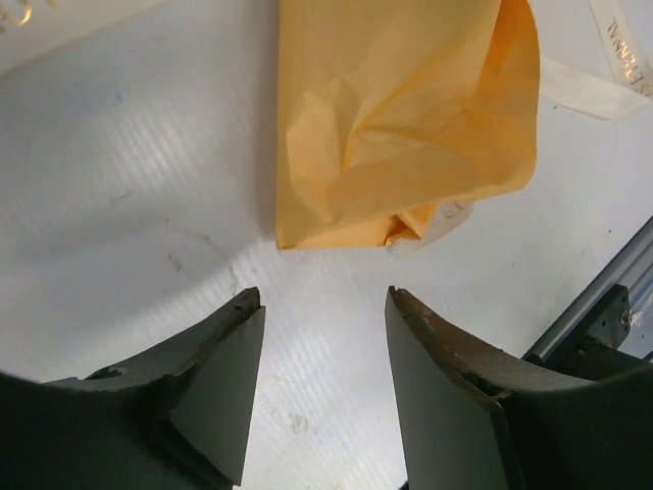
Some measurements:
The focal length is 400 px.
Input: What's the approach-axis offset to the paper at 409,107 from the fingertips?
Output: about 8 centimetres
Input: Is the target, the paper at 409,107, left or right of where the fingers are?
Output: right
